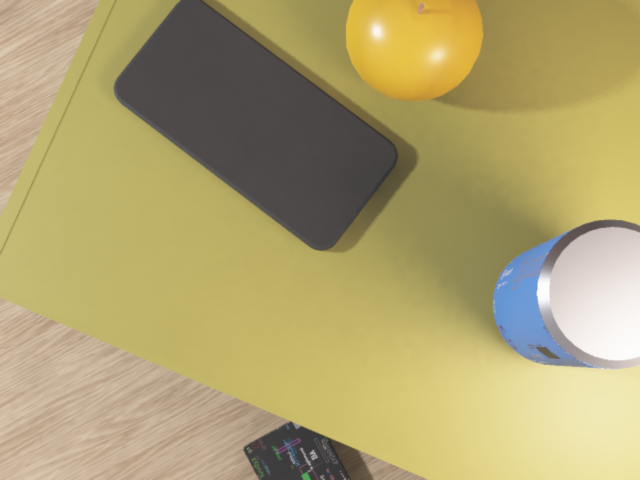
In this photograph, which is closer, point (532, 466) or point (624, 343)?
point (624, 343)

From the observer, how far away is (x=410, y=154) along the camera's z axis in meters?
0.571

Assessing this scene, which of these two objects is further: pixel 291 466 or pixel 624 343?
pixel 291 466

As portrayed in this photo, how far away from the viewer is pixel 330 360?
0.558 meters

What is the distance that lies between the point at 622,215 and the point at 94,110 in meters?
0.304

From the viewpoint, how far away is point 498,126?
57.3 cm

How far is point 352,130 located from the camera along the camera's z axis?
564 mm

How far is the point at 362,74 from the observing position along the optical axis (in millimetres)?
539

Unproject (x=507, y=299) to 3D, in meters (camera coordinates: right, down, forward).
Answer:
(0.095, 0.030, 0.515)

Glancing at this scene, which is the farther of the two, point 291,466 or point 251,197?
point 291,466

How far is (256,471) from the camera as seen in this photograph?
0.926 meters

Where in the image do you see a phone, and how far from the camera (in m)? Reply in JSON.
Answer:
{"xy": [256, 123], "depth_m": 0.564}

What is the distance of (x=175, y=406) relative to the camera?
0.961 meters

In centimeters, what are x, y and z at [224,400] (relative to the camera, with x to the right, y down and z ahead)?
(-9.1, 15.3, 96.2)

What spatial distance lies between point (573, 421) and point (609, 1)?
0.787 feet

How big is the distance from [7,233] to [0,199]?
44.0 cm

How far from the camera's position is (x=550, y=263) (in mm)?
444

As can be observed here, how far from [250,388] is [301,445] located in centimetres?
38.8
